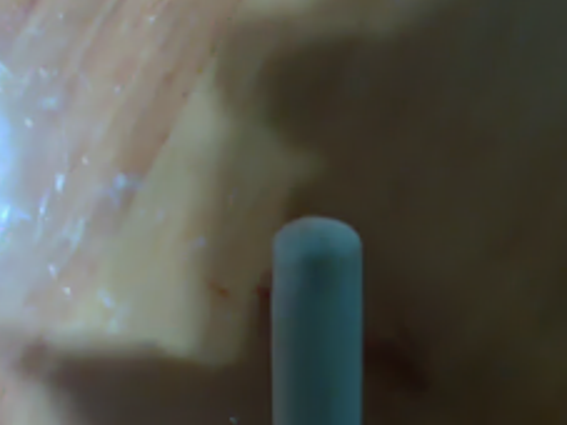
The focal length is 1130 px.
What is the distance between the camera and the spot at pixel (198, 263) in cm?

About 29.3 centimetres.

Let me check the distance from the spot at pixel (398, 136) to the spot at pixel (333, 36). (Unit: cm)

About 3.1 centimetres.

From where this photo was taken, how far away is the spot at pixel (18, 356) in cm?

About 28.6 centimetres.

